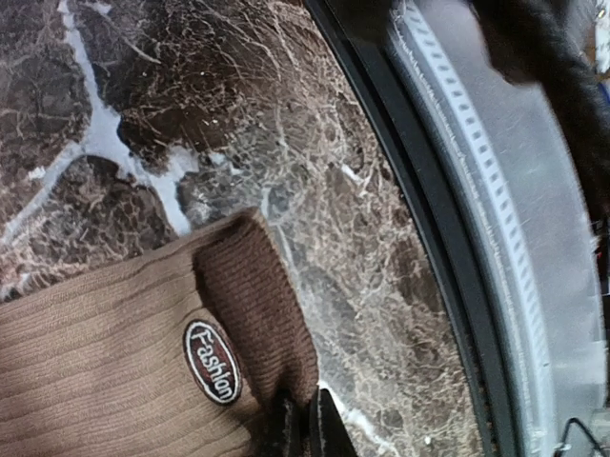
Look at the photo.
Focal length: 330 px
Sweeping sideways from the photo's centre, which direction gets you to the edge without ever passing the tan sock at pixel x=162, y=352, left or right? Right
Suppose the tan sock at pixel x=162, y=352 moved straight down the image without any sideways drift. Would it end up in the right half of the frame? No
